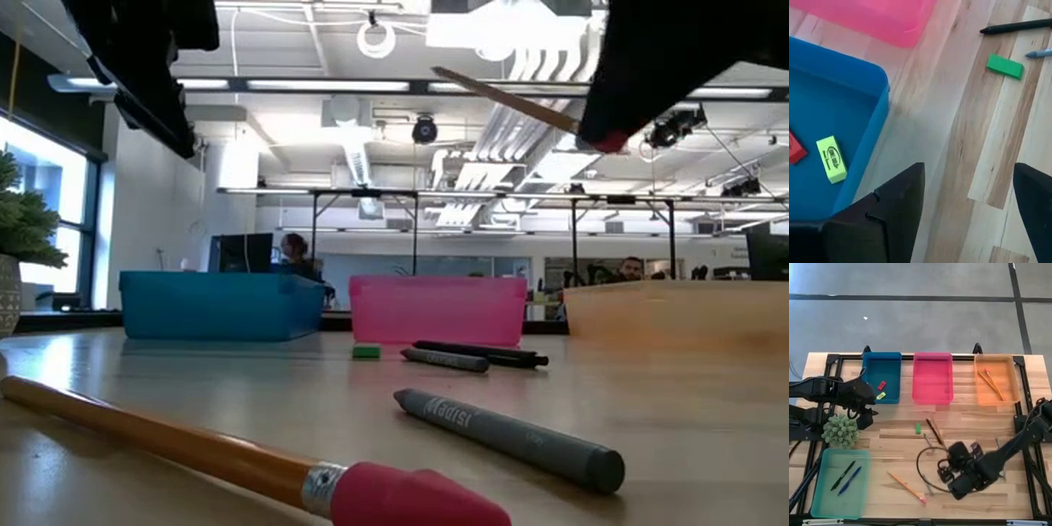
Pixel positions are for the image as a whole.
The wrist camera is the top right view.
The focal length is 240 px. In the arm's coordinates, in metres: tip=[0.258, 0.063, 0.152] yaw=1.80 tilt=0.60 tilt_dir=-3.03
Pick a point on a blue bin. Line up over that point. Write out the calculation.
Blue bin: at (874, 87)
Spot straight below the gripper: (950, 185)
Offset right in the image: about -0.088 m
Offset up in the image: about 0.109 m
Image right, in the arm's axes = (cos(yaw), sin(yaw)) = (cos(1.80), sin(1.80)) = (-0.227, 0.974)
Image up, in the arm's axes = (-sin(yaw), cos(yaw)) = (-0.974, -0.227)
Move = offset right * image right + offset up * image up = -0.088 * (-0.227, 0.974) + 0.109 * (-0.974, -0.227) = (-0.086, -0.110) m
Goal = tip + move = (0.258, 0.063) + (-0.086, -0.110) = (0.172, -0.047) m
Length of the move = sqrt((-0.086)^2 + (-0.110)^2) = 0.140 m
Lined up already (within 0.02 m)? 0.140 >= 0.02, so no
